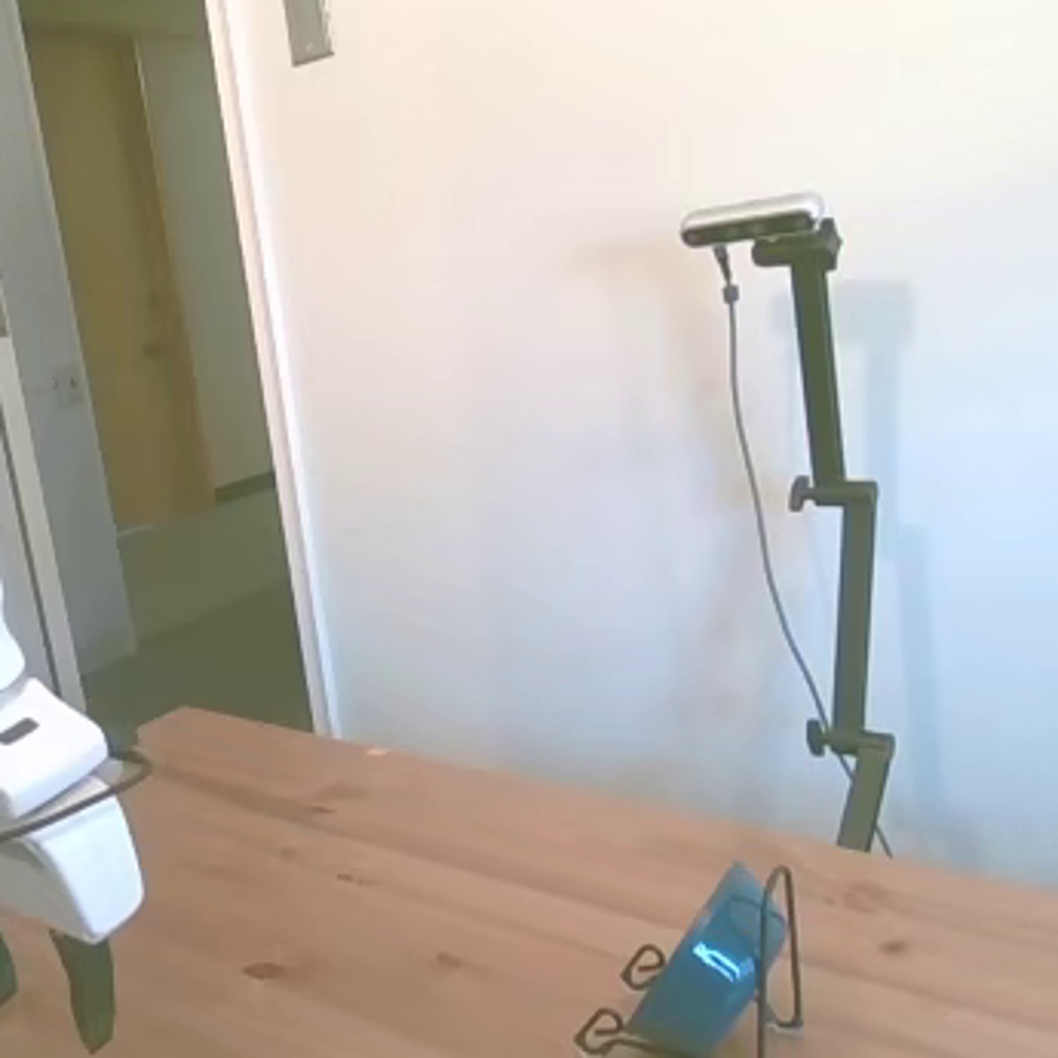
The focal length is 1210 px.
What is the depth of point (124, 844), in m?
0.612
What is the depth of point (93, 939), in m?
0.652
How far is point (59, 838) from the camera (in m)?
0.585
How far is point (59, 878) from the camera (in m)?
0.592
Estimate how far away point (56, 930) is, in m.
0.641
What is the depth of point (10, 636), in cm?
62.9
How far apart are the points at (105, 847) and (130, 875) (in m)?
0.023
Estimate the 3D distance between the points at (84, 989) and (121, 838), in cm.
10.6
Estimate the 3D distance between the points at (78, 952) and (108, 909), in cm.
5.8
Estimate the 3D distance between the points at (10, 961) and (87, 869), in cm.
18.3
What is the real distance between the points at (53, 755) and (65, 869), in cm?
5.5
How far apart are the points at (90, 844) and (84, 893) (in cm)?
2.4
